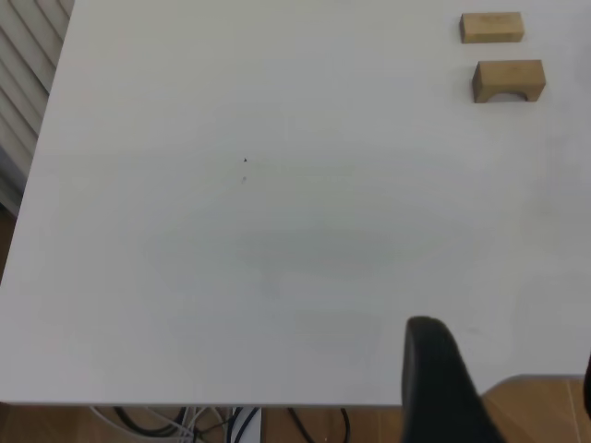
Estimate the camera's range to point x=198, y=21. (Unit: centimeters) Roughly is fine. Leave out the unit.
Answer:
65
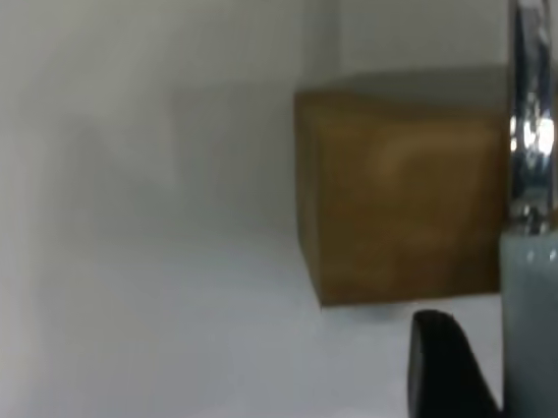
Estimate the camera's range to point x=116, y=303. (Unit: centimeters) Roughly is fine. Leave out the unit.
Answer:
14
